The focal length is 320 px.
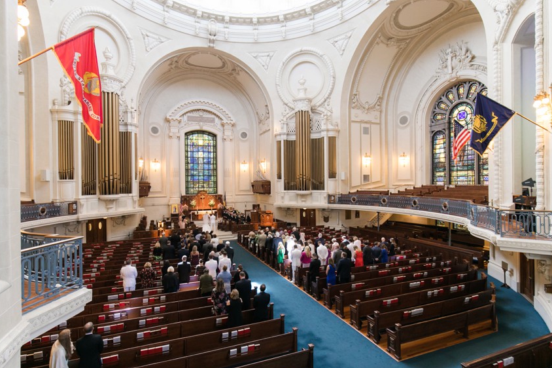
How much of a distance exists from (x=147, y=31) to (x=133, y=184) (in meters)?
8.72

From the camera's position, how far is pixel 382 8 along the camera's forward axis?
1660 cm

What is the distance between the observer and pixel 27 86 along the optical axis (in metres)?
13.4

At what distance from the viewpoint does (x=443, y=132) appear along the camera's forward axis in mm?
18714

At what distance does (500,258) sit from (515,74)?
602 cm

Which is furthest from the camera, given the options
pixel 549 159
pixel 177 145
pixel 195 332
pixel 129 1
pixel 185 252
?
pixel 177 145

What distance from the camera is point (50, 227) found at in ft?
44.8

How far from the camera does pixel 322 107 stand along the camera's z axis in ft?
66.8

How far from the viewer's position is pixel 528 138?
33.4ft

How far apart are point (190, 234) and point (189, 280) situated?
3669 mm

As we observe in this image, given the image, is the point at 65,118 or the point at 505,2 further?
the point at 65,118

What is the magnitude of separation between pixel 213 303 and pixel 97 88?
4739mm

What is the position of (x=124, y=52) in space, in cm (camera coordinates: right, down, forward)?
(-826, -715, 1720)

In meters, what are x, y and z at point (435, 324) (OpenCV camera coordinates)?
(3.20, 2.81, 6.47)

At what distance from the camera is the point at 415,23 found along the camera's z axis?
17552mm

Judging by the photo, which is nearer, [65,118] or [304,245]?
[304,245]

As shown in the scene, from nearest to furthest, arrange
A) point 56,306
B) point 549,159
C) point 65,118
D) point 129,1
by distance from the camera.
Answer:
point 56,306 < point 549,159 < point 65,118 < point 129,1

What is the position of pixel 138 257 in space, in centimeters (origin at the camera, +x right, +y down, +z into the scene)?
(-495, 262, 1144)

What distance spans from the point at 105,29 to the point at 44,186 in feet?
27.9

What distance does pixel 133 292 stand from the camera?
7.70 metres

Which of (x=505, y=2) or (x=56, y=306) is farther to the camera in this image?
(x=505, y=2)

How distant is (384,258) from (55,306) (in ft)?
31.5

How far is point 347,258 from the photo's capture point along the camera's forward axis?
855 centimetres
